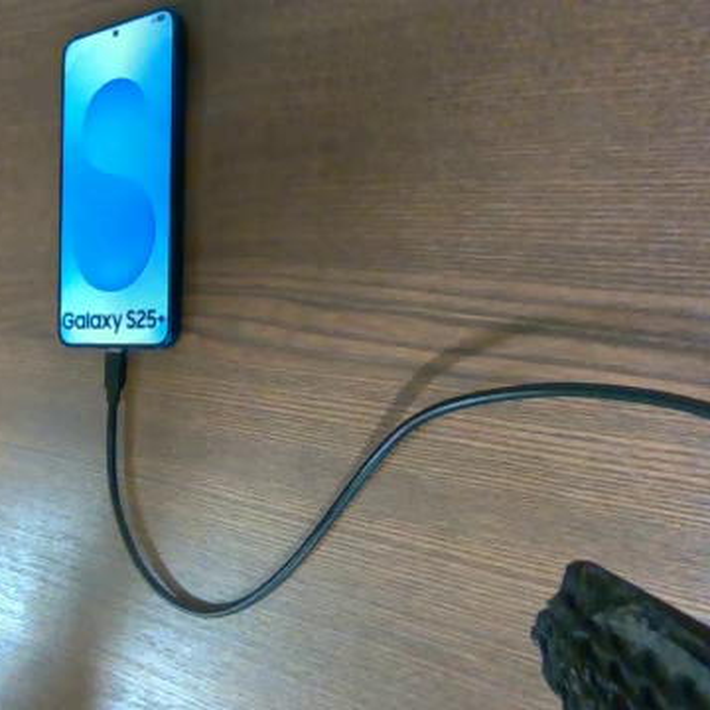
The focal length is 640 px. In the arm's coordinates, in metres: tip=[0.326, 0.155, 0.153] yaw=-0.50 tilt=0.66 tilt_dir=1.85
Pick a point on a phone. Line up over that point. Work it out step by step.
Phone: at (119, 296)
Where the gripper would land: (478, 457)
Error right in the picture ≈ -0.166 m
Error up in the picture ≈ 0.068 m
Picture right, in the arm's axes = (cos(yaw), sin(yaw)) = (cos(-0.50), sin(-0.50)) = (0.878, -0.479)
Picture up, in the arm's axes = (-sin(yaw), cos(yaw)) = (0.479, 0.878)
Move = error right · picture right + error up · picture up = -0.166 · (0.878, -0.479) + 0.068 · (0.479, 0.878) = (-0.113, 0.139) m
New position = tip + move = (0.326, 0.155) + (-0.113, 0.139) = (0.213, 0.294) m
Length of the move = √((-0.113)² + 0.139²) = 0.179 m
Lined up before moving (within 0.02 m)? 0.179 ≥ 0.02, so no
